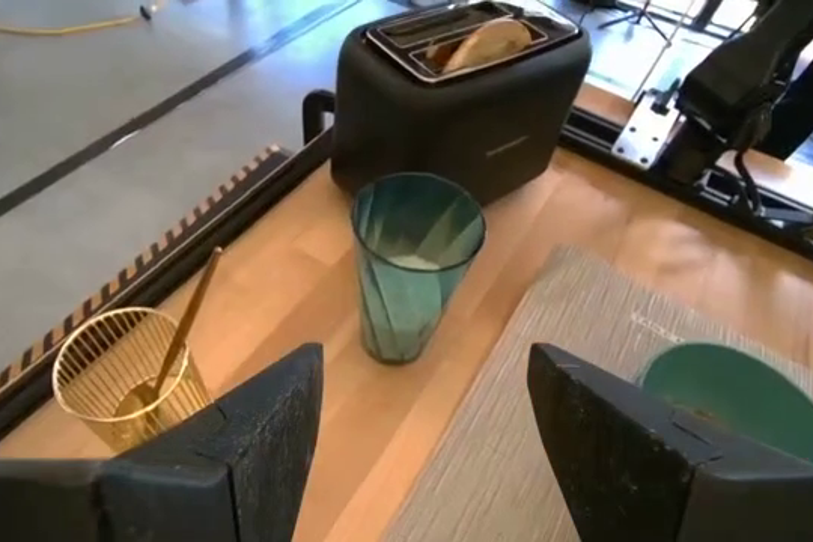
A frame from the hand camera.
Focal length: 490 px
<question>From the wrist camera view, is the gold spoon at pixel (187, 325) on the gripper's left side?</question>
<answer>yes</answer>
<question>How far away does the gold spoon at pixel (187, 325) sit from the point where this was shot, in centimeters? Round it. Answer in a sentence.</question>
<answer>Relative to the camera, the gold spoon at pixel (187, 325) sits at a depth of 30 centimeters.</answer>
